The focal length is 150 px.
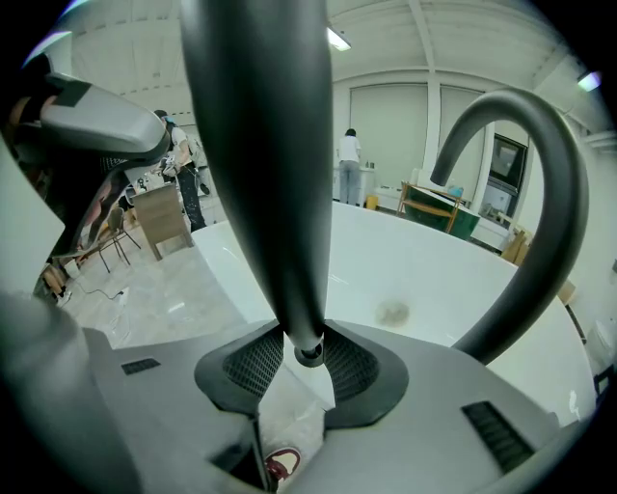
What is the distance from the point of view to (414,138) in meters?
1.765

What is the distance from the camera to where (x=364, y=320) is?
2.040 ft

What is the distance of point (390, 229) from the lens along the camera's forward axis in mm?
610

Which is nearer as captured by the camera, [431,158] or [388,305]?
[388,305]

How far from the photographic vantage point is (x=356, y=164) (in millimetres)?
2145

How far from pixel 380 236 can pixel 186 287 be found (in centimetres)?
138.2

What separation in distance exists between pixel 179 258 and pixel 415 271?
6.384 ft

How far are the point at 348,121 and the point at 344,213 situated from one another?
9.447ft

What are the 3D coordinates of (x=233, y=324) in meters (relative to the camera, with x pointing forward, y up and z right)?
(0.726, -0.437, -0.422)

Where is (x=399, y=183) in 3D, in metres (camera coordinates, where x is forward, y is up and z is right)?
(2.271, 1.172, 1.671)

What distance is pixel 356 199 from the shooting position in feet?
7.860

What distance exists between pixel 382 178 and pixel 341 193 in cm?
86.8

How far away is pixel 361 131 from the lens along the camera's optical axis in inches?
90.39

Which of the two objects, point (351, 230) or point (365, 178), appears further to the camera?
point (365, 178)

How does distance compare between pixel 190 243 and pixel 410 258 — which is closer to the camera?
pixel 410 258

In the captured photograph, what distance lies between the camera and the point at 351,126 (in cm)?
236.0

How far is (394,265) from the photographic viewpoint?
62.1 cm
